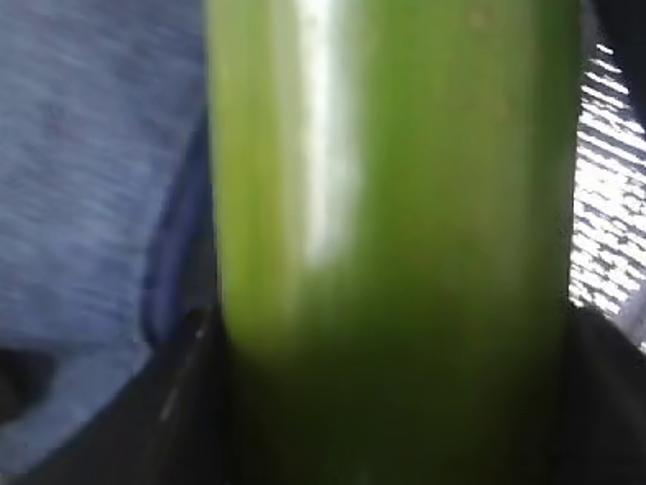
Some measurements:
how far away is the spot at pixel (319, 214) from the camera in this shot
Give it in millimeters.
92 millimeters.
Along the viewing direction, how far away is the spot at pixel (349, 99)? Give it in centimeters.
9 centimeters or so.
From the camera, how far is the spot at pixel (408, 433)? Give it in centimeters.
10 centimeters, roughly.
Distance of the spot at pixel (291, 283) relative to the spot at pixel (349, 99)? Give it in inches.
Somewhere around 1 inch.
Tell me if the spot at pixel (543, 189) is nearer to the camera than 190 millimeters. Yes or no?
Yes
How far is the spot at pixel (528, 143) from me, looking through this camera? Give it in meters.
Looks like 0.09 meters.
